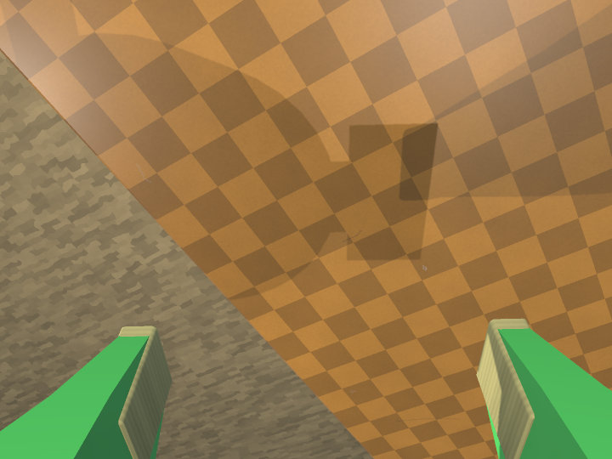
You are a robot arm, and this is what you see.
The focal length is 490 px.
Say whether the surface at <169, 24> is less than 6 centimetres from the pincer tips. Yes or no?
no
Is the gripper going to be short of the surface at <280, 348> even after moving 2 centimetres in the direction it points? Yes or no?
yes
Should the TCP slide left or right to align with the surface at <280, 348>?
Easy: left.
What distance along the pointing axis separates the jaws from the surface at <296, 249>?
Close to 60 millimetres.
